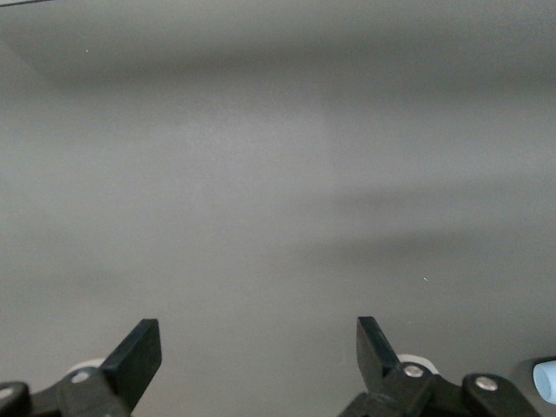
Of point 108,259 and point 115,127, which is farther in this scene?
point 108,259

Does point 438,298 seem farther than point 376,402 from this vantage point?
Yes

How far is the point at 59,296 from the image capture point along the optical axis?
58.9cm

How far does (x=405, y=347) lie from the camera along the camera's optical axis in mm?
553

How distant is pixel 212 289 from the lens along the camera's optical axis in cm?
56.2

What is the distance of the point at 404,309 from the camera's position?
54.1 cm

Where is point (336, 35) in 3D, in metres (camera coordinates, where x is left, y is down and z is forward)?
(-0.079, -0.250, 0.472)

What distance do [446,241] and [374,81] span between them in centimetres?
26.4

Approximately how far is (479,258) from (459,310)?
0.296 ft

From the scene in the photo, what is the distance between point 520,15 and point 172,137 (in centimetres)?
51.6

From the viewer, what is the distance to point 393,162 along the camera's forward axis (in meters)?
0.499

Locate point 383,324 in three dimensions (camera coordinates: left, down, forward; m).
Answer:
(-0.168, 0.184, 0.549)

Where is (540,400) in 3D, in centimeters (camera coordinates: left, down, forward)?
(-42.8, 30.9, 55.2)

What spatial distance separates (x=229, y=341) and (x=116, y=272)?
0.227 meters

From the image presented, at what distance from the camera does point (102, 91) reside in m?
0.515

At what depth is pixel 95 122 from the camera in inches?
20.67

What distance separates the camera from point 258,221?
0.533 m

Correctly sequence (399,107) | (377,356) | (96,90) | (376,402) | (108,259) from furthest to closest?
(108,259) > (96,90) > (399,107) > (377,356) > (376,402)

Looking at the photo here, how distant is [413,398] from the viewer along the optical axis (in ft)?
0.298

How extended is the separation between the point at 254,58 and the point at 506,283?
515 millimetres

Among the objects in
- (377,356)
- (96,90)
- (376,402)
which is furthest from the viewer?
(96,90)

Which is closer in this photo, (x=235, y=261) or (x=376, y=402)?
(x=376, y=402)

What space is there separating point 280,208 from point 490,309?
1.213 feet
